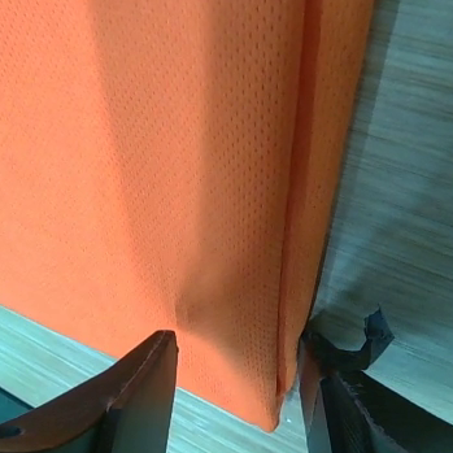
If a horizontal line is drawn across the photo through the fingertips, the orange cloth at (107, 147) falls above it.
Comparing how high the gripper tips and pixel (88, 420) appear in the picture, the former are higher.
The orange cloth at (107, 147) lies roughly 65mm from the fingertips.
